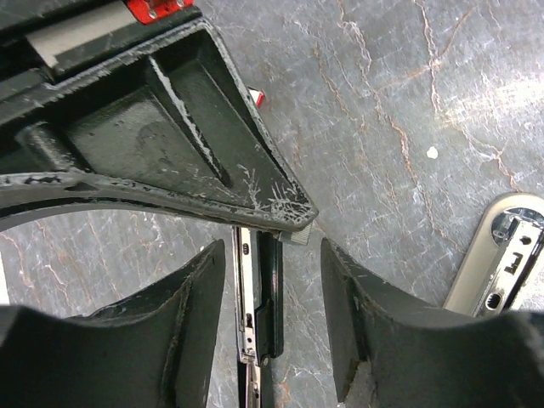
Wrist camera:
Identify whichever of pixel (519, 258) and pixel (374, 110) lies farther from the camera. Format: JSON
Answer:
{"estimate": "pixel (374, 110)"}
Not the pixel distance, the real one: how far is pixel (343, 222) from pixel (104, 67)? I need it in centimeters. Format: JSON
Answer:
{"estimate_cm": 18.6}
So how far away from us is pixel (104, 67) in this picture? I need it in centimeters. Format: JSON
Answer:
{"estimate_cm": 9.4}
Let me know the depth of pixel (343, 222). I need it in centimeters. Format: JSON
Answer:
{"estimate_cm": 24.3}
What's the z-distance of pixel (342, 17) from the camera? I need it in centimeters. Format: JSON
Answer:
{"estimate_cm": 23.4}
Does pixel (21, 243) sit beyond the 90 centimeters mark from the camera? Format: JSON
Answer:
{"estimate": false}
